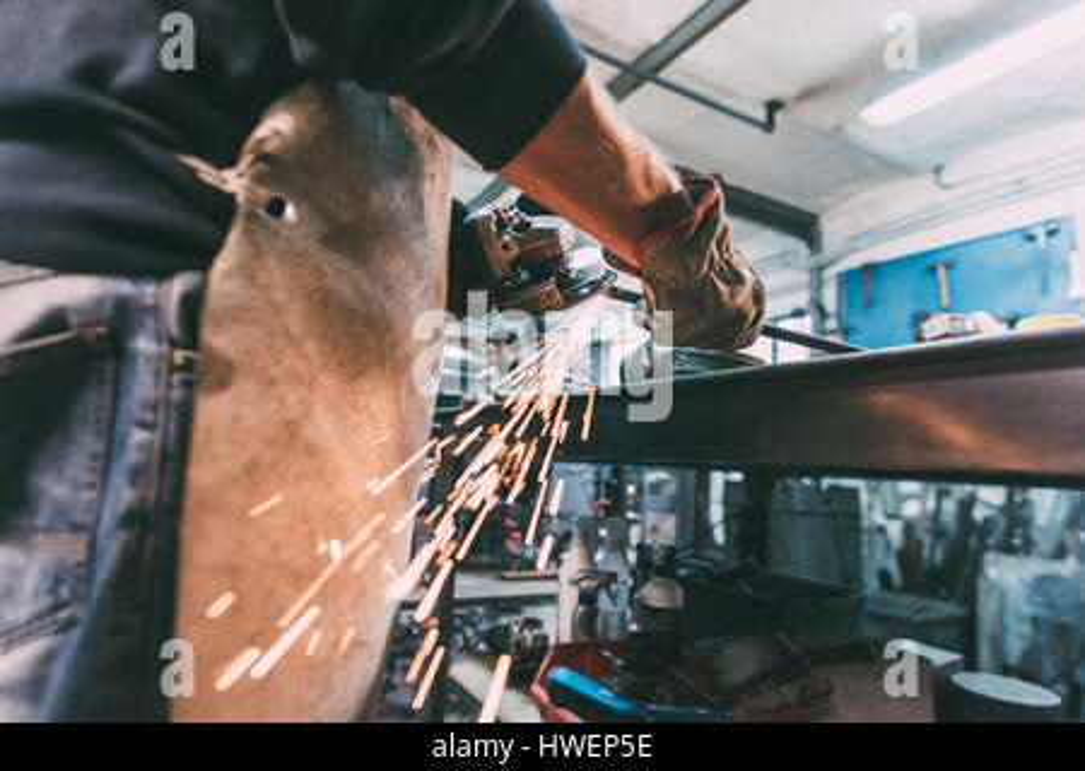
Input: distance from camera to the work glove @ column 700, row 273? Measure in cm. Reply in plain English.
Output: Looking through the camera, the work glove @ column 700, row 273 is about 55 cm away.
